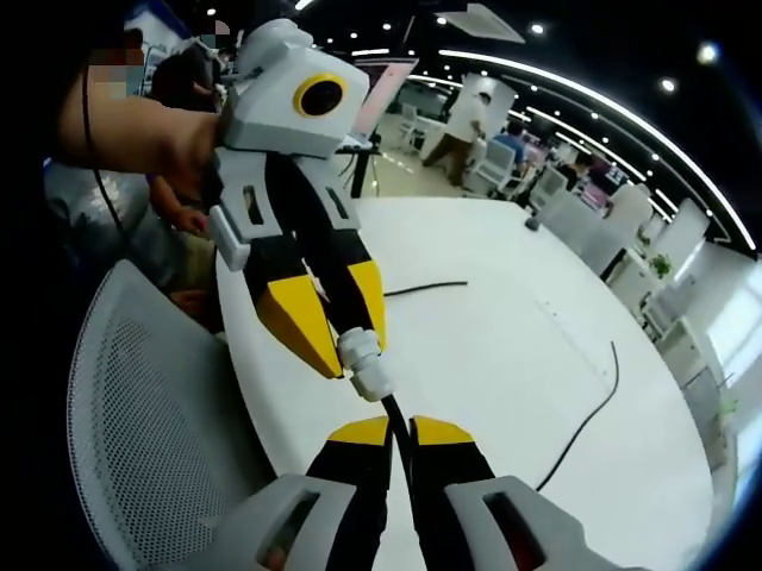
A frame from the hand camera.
> I'd like to know the width of the gland. [meters] Answer in a sentence.
Edge to edge, the gland spans 0.014 m.
